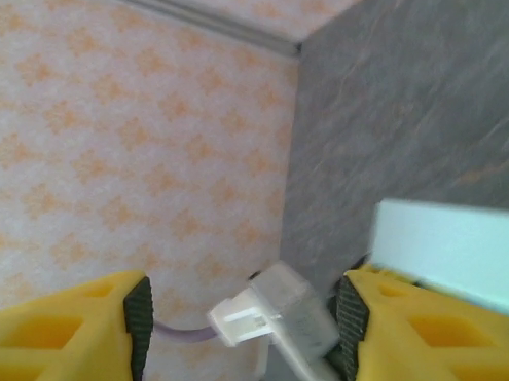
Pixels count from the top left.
Gripper direction (vertical, image) to get away from the white plug at column 270, row 315: up.
Sliding the paper box at column 471, row 249 over to the white plug at column 270, row 315 would move it in the image in this vertical direction: down.
Which way the paper box at column 471, row 249 moves to reach the white plug at column 270, row 315, left or right in the image: left.
